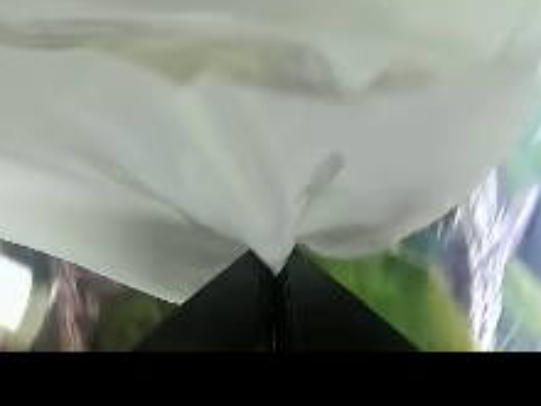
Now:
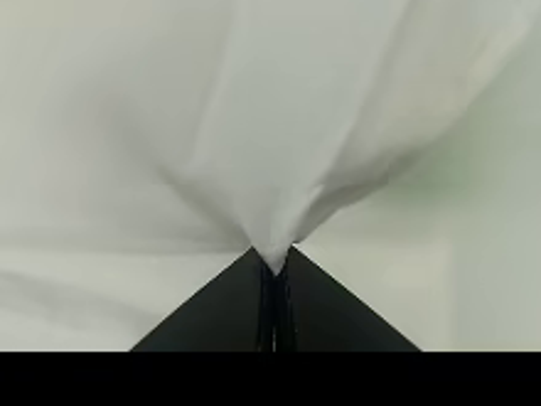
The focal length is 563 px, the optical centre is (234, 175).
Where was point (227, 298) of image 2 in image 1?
on the gripper
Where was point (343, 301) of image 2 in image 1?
on the gripper
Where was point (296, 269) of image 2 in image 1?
on the gripper
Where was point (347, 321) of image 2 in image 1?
on the gripper
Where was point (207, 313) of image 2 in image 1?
on the gripper
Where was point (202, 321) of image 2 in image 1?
on the gripper
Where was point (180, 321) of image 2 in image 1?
on the gripper
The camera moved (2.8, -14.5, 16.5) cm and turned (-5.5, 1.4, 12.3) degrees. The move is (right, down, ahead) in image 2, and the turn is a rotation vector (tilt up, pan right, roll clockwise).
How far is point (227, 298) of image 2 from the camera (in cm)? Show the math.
Match in image 1: it moves with the camera, so can't triangulate
Estimated depth: about 12.3 cm
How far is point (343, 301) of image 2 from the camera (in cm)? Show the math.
Match in image 1: it moves with the camera, so can't triangulate
Estimated depth: about 12.2 cm
